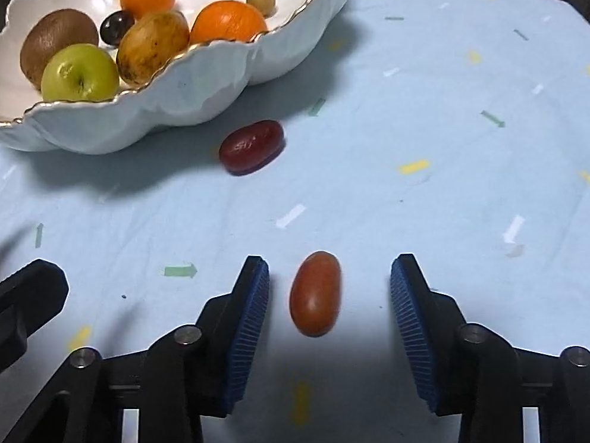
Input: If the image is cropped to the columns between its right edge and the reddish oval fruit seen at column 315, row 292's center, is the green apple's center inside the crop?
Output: no
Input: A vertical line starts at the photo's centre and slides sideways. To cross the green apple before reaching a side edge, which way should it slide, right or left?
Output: left
